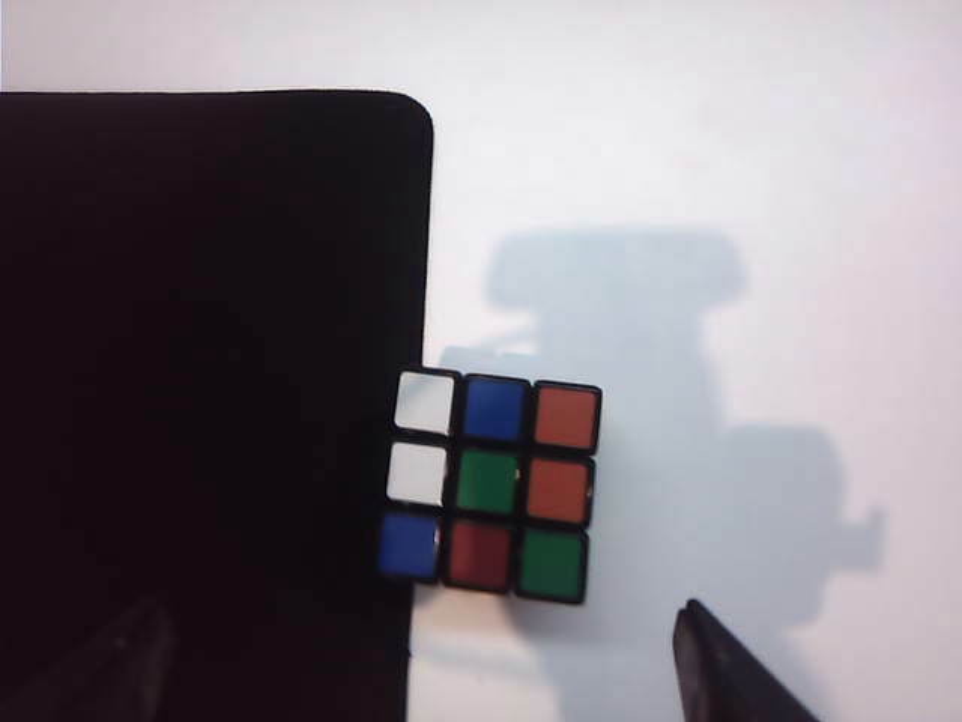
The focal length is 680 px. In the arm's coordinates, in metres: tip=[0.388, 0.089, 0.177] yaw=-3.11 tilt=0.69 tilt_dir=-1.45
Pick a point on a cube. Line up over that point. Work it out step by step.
Cube: pixel (490, 483)
Spot straight below the gripper: (481, 545)
Gap right in the picture ≈ 0.003 m
Gap up in the picture ≈ 0.016 m
Picture right, in the arm's axes = (cos(yaw), sin(yaw)) = (cos(-3.11), sin(-3.11)) = (-1.000, -0.032)
Picture up, in the arm's axes = (-sin(yaw), cos(yaw)) = (0.032, -1.000)
Move = gap right × picture right + gap up × picture up = 0.003 × (-1.000, -0.032) + 0.016 × (0.032, -1.000) = (-0.002, -0.016) m
New position = tip + move = (0.388, 0.089) + (-0.002, -0.016) = (0.386, 0.073) m
Length of the move = √((-0.002)² + (-0.016)²) = 0.016 m
Already lined up (within 0.02 m)? 0.016 < 0.02, so yes
